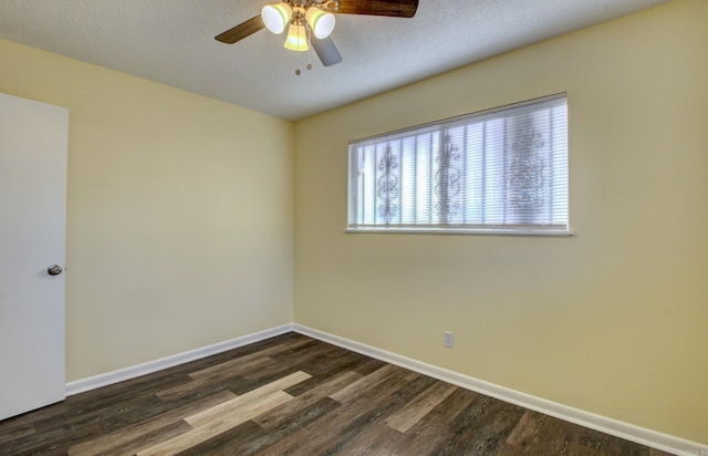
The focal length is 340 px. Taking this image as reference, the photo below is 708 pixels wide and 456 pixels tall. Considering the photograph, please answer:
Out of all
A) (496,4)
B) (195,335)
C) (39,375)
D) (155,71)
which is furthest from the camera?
(195,335)

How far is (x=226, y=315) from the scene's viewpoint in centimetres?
347

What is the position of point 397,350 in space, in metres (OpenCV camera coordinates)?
(0.40, 1.13, 3.09)

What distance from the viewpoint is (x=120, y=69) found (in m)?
2.69

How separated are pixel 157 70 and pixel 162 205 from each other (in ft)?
3.66

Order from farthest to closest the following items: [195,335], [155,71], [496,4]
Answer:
[195,335], [155,71], [496,4]

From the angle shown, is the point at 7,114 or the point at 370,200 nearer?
the point at 7,114

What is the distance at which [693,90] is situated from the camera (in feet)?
6.00

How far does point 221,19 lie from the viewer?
2.03 m

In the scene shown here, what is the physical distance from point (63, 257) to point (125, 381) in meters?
1.12

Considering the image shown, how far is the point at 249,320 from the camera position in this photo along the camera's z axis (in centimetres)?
367

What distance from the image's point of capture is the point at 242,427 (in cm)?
212

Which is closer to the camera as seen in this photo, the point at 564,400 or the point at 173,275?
the point at 564,400

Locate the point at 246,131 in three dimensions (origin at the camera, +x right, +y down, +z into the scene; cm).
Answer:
(-116, -104, 362)

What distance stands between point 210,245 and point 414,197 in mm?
2043

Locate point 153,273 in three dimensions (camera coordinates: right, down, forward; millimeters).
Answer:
(-1765, 404, 2951)

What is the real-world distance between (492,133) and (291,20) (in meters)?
1.61

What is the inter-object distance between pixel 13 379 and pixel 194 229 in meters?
1.57

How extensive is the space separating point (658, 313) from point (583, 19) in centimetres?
179

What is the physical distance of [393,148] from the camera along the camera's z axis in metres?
3.18

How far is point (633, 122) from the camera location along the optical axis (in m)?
1.99

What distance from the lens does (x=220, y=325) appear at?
342cm

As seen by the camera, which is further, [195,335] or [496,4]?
[195,335]
